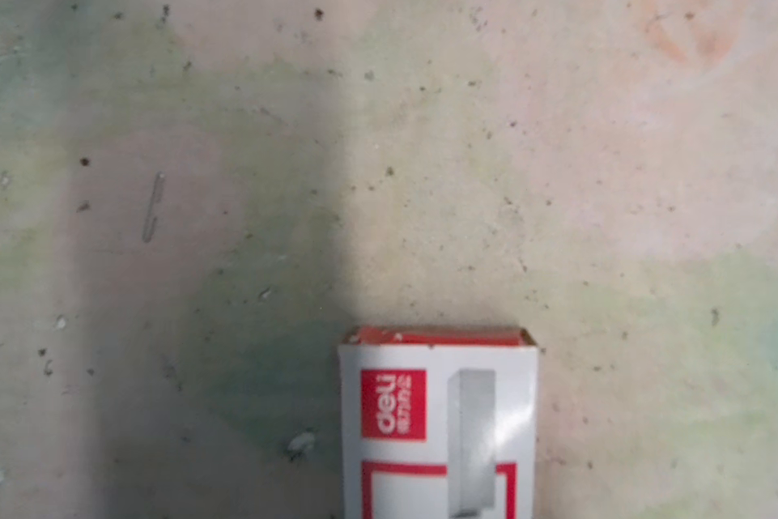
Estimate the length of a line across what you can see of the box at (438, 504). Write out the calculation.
Physical span ≈ 2.8 cm
Edge pixels: (345, 504), (533, 504)
Span in pixels = 533 - 345 = 188 px
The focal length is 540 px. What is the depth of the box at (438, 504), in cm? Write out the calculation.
Distance from the camera = focal length × physical span / span in pixels = 540 × 2.8 / 188 = 8.0 cm
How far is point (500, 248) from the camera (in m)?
0.096
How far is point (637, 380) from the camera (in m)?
0.095
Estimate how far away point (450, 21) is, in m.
0.096
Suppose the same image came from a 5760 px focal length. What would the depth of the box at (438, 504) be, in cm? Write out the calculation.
Distance from the camera = focal length × physical span / span in pixels = 5760 × 2.8 / 188 = 85.8 cm
